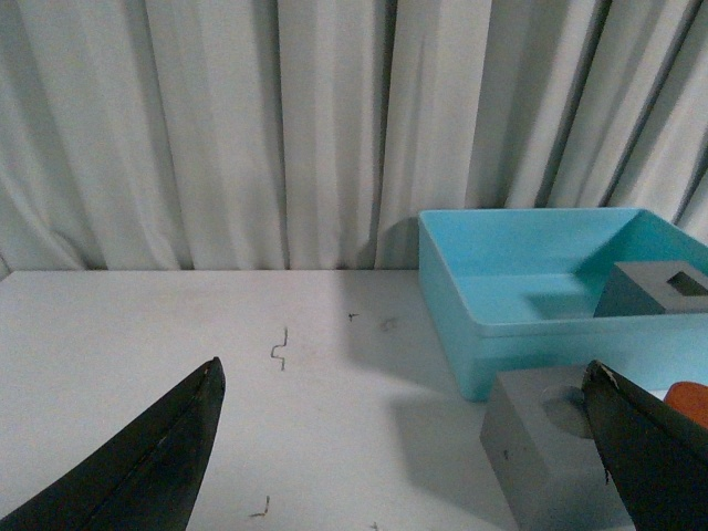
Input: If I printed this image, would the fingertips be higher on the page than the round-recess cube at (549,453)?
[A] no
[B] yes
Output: B
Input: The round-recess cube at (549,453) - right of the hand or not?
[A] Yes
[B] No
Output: A
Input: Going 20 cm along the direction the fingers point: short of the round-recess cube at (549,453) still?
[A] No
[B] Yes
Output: A
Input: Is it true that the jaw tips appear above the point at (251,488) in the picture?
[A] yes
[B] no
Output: A
